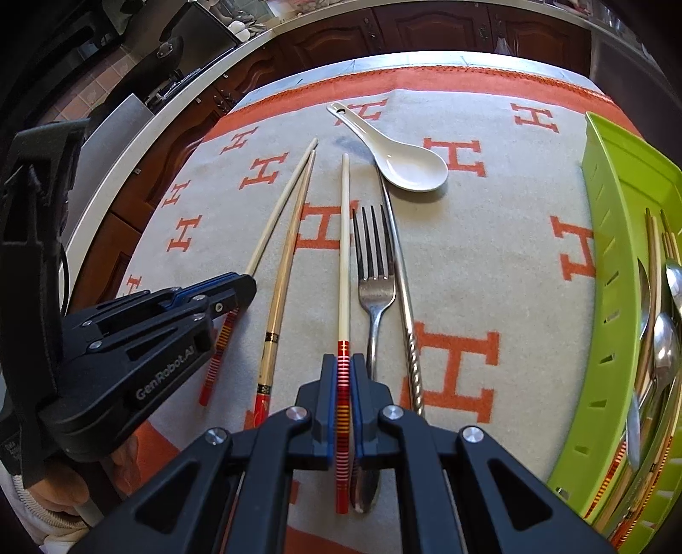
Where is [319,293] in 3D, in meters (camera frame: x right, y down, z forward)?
(-0.013, 0.000, 0.153)

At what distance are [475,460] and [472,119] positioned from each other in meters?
0.241

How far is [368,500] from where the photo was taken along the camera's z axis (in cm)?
9.7

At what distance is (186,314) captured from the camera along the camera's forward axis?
105mm

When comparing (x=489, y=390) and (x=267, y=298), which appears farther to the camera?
(x=267, y=298)

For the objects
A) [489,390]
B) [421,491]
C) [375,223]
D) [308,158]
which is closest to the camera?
[421,491]

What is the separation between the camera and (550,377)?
0.092 meters

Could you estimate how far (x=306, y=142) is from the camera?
22.3 cm

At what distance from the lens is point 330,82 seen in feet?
0.914

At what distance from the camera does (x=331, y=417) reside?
7.8 cm

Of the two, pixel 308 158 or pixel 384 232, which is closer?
pixel 384 232

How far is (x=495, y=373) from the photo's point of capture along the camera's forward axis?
10.4 cm

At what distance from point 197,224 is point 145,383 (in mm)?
217

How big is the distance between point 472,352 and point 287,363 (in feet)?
0.325

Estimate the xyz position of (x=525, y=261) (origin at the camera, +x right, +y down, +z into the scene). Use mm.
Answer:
(101, -18, 117)

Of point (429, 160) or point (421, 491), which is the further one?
point (429, 160)

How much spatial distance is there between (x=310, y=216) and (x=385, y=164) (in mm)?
65

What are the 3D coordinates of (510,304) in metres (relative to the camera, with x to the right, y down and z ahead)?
(0.086, 0.006, 0.113)

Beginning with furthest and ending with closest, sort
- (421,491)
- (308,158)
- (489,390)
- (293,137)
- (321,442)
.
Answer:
(293,137) > (308,158) > (489,390) > (321,442) > (421,491)

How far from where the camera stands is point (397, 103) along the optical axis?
207 mm

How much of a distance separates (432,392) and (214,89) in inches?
29.27

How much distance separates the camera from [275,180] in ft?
0.698

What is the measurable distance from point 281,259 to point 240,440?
5.00 inches
